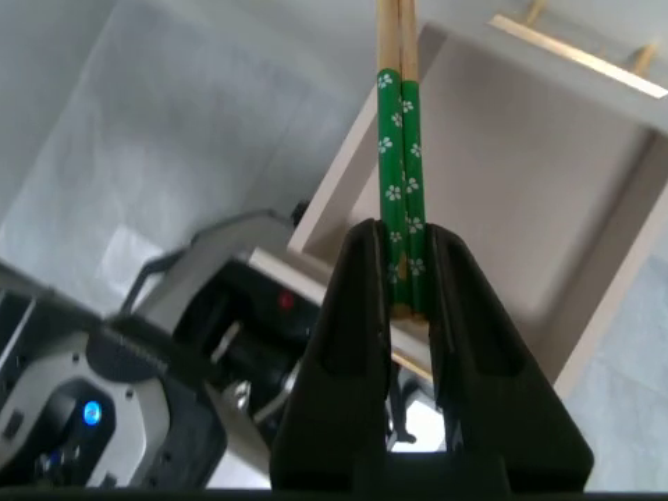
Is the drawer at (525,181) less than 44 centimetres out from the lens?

no

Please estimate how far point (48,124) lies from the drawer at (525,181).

approx. 118.2 centimetres

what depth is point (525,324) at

approx. 60.5 centimetres

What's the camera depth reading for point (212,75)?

approx. 111.9 centimetres

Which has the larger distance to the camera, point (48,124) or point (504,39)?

point (48,124)

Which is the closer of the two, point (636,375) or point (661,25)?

point (661,25)

